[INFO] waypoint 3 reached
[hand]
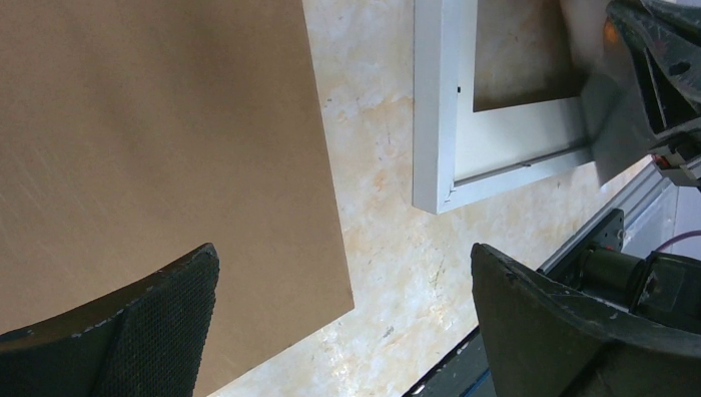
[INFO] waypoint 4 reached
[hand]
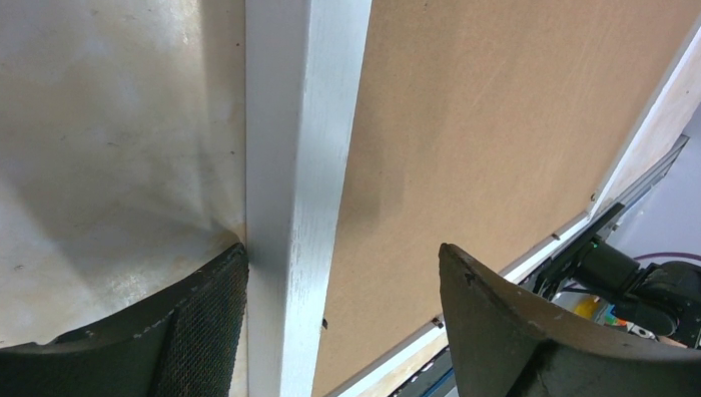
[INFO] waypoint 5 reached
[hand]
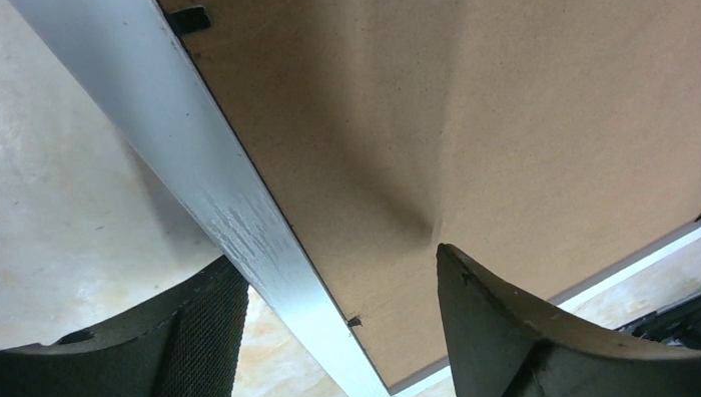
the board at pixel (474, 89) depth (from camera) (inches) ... 4.8
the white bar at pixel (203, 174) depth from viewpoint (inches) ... 4.1
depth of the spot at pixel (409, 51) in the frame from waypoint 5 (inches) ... 4.2
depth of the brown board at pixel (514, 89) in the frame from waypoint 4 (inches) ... 7.8
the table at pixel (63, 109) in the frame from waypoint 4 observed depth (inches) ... 3.6
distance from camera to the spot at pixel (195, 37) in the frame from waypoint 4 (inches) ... 4.0
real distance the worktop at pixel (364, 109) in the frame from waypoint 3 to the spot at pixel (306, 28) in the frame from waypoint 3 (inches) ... 2.6
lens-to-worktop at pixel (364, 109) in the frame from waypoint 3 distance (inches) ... 11.5
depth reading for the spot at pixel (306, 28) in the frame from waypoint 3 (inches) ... 9.9
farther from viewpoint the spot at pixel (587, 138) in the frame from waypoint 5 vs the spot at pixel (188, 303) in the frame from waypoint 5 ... spot at pixel (587, 138) in the frame from waypoint 5
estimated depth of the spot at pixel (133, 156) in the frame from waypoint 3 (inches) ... 8.3
